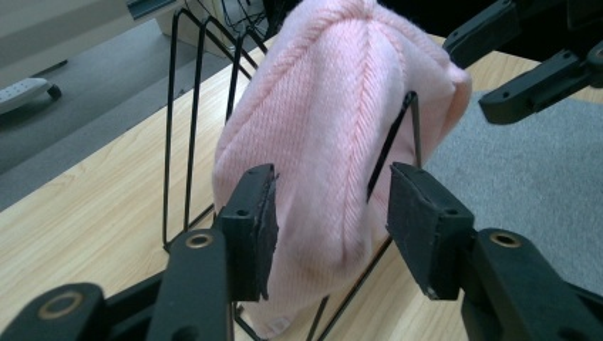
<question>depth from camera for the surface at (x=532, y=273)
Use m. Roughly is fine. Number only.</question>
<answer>0.06</answer>
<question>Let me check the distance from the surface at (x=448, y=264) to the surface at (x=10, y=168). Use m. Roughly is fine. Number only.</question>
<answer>1.62</answer>
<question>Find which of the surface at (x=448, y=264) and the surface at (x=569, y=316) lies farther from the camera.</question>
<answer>surface at (x=448, y=264)</answer>
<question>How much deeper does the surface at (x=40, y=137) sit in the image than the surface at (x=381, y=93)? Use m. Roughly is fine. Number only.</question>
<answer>1.18</answer>
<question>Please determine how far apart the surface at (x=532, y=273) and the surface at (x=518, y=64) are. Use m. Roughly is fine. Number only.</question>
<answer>0.48</answer>
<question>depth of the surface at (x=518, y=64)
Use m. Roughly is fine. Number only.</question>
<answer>0.42</answer>
